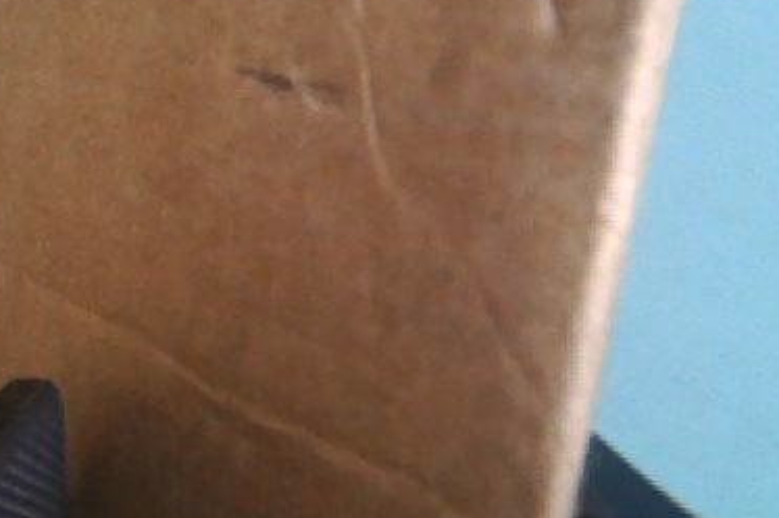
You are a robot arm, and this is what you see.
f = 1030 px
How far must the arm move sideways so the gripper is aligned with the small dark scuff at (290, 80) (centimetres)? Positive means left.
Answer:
-0.1
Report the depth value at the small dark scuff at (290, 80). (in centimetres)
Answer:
10.4
